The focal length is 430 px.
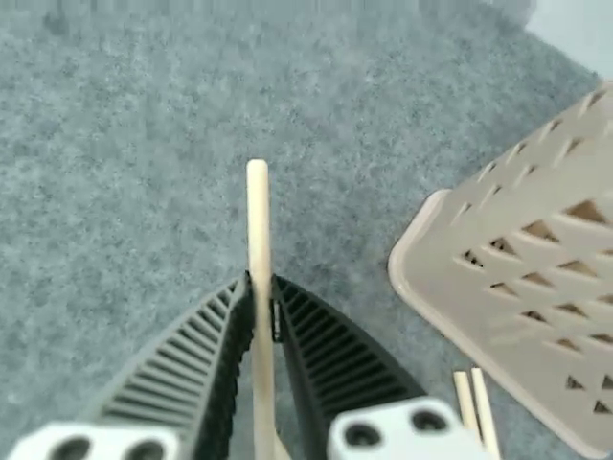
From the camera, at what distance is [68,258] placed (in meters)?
0.163

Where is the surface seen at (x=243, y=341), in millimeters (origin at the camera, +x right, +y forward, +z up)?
(-17, 117, -30)

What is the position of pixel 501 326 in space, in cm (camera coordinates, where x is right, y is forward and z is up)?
(8.3, 18.5, -4.0)

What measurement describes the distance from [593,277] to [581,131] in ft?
0.141

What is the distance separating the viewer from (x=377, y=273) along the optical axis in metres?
0.205

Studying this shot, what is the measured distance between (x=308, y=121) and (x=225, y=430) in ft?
0.539

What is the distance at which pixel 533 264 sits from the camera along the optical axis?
0.462 feet

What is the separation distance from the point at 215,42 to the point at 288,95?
0.045 metres

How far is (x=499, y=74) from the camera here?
0.290 metres

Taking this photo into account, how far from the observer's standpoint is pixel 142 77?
0.201 meters

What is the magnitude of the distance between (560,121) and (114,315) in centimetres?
17.3

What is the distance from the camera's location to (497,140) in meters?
0.265

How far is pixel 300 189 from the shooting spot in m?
0.207

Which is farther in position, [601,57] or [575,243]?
[601,57]

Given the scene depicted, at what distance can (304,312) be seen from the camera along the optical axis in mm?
112

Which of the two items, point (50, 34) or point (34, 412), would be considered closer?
point (34, 412)

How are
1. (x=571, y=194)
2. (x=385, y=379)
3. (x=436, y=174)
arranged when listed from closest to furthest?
(x=385, y=379), (x=571, y=194), (x=436, y=174)

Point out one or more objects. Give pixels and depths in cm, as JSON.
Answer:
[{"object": "basket", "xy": [517, 278], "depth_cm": 15.0}]
